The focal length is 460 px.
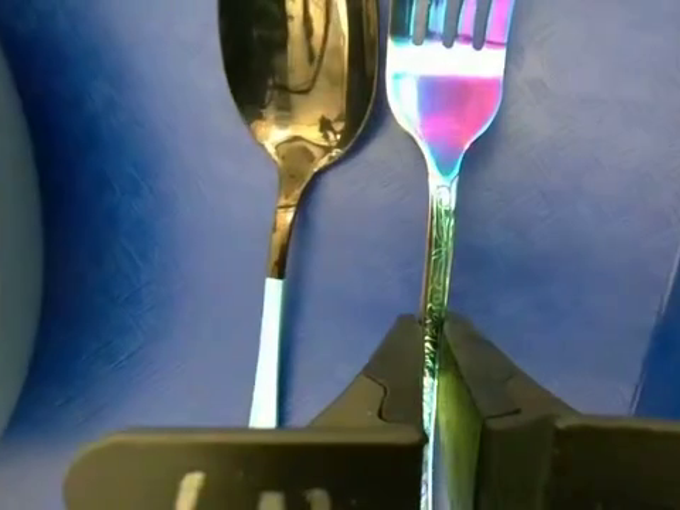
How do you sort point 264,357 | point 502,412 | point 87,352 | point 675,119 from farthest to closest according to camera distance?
point 87,352 → point 264,357 → point 675,119 → point 502,412

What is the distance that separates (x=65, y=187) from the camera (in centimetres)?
15.0

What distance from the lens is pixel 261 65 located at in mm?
116

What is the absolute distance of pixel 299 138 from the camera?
4.69 inches

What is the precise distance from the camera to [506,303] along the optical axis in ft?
0.38

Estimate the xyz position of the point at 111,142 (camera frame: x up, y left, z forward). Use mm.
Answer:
(34, 69, 143)

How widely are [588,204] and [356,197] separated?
0.06 m

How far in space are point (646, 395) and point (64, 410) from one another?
18.2cm

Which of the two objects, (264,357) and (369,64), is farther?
(264,357)

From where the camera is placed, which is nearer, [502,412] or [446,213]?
[502,412]

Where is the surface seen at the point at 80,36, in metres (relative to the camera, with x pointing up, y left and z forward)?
(0.065, 0.076, 0.140)

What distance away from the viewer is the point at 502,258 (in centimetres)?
11.3

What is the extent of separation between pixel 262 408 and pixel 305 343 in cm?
2.4

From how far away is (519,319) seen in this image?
11.4 centimetres

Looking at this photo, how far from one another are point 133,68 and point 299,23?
56mm

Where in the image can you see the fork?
(442, 170)

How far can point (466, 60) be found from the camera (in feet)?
0.33

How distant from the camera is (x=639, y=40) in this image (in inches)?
3.83

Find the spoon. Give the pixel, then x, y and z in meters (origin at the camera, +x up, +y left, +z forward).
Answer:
(286, 129), at (0.032, 0.013, 0.119)
